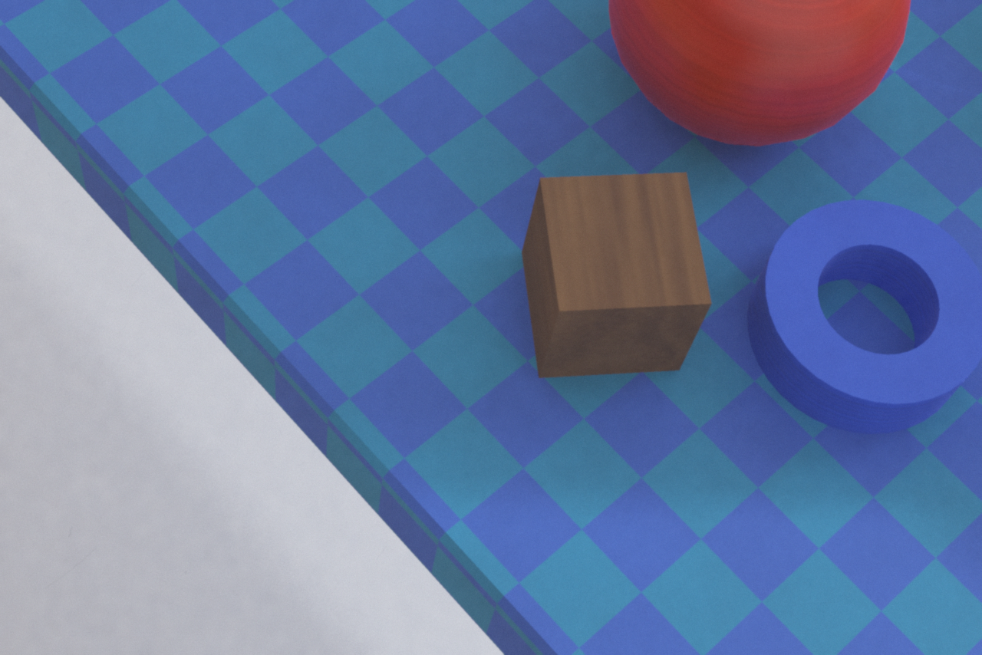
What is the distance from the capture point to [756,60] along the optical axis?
402 millimetres

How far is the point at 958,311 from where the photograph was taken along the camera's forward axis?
41.7 cm

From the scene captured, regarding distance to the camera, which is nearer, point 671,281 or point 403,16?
point 671,281

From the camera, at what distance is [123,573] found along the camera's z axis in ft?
3.83

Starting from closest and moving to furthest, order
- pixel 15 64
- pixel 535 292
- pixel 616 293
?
pixel 616 293 < pixel 535 292 < pixel 15 64

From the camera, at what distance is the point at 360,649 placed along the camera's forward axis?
1161mm

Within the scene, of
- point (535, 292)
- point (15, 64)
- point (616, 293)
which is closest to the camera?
point (616, 293)

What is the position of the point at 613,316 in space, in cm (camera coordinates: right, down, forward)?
(2.9, -0.3, 39.0)

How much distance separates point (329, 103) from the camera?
0.45 m

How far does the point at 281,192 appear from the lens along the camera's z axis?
0.43m

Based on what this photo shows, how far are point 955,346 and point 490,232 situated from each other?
0.406 feet

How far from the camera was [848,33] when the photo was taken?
403mm

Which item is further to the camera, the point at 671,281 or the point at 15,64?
the point at 15,64

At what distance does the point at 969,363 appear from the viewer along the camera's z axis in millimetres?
411

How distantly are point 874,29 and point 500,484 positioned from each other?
147 mm

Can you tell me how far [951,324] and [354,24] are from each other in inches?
7.26

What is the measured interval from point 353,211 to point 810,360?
0.414ft

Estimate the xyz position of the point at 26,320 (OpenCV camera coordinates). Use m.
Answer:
(-0.357, -0.006, 1.250)

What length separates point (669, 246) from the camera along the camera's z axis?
1.297 ft

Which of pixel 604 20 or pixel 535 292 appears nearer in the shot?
pixel 535 292

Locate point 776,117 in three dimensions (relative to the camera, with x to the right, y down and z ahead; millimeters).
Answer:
(73, -54, 416)

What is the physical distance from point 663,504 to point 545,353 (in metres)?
0.05

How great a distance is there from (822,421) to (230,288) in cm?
15.6
